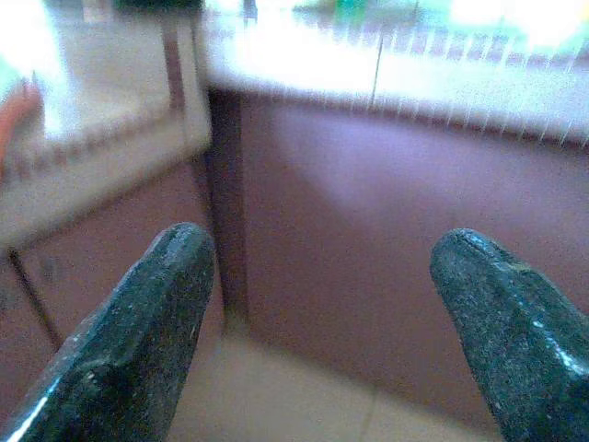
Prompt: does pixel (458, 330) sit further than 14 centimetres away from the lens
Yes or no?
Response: no

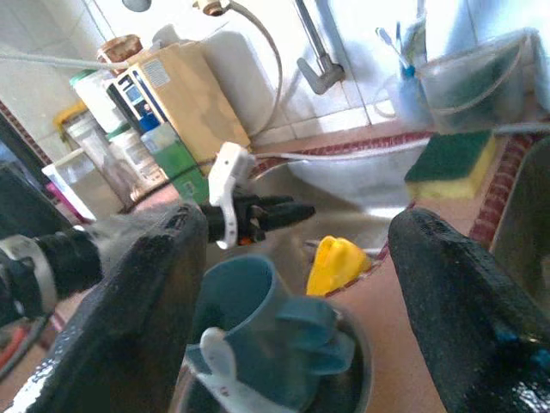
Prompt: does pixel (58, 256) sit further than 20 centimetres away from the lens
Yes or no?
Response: yes

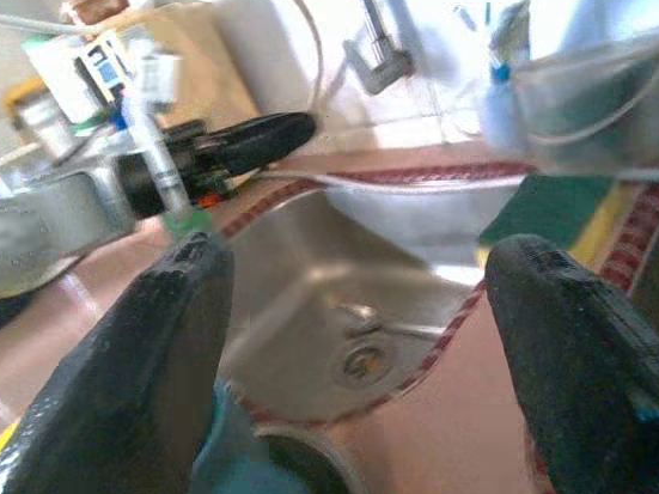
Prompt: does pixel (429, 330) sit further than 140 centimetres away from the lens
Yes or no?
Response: no

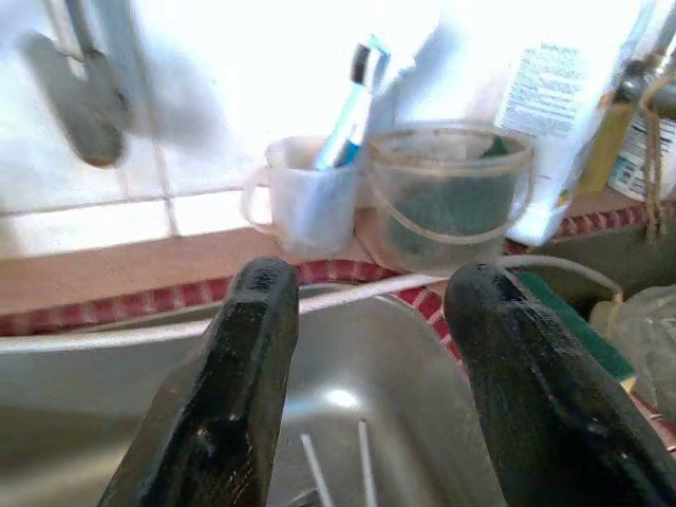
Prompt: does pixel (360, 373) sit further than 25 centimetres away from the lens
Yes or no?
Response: yes

